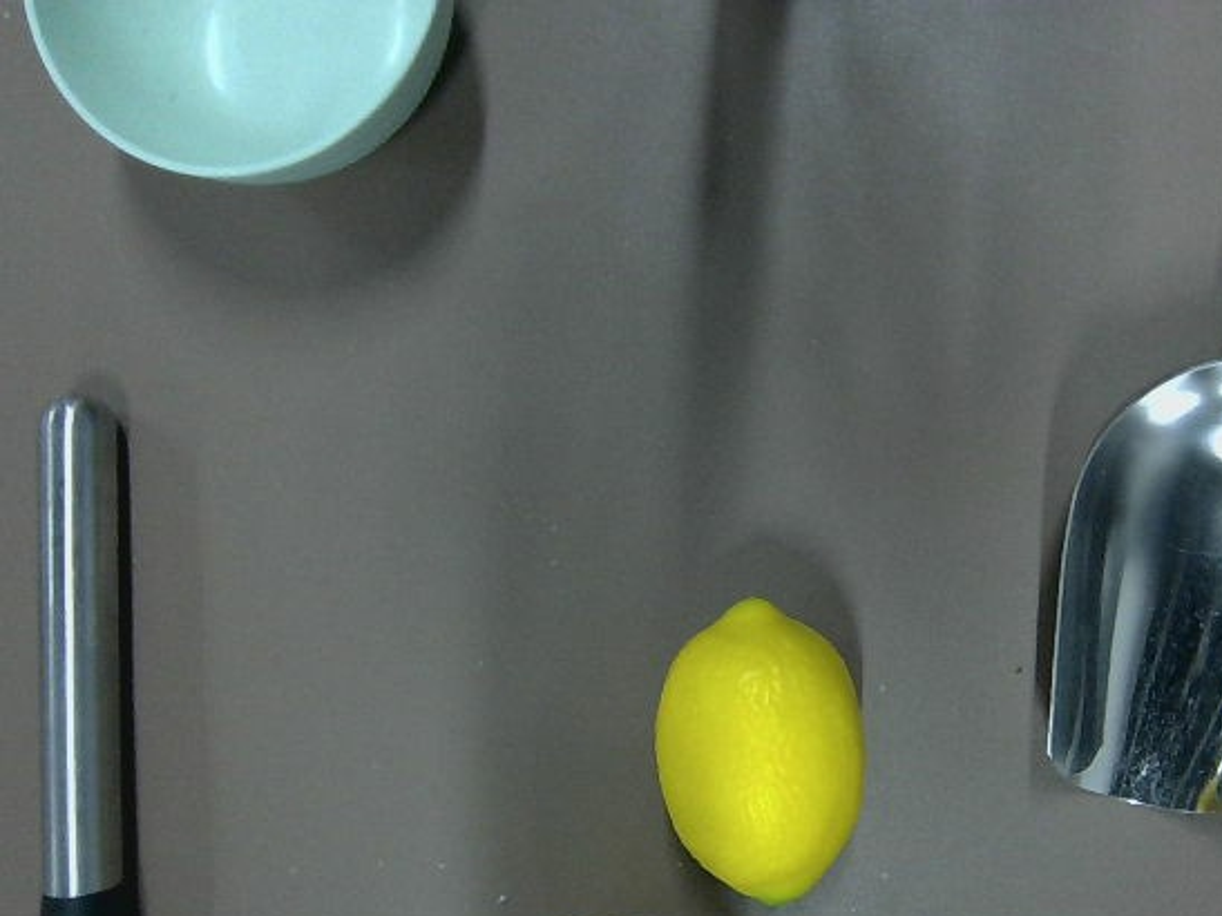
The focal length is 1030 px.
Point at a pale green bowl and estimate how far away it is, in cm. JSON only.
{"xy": [240, 90], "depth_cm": 36.2}
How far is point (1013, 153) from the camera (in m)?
0.344
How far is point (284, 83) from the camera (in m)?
0.362
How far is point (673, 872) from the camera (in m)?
0.359
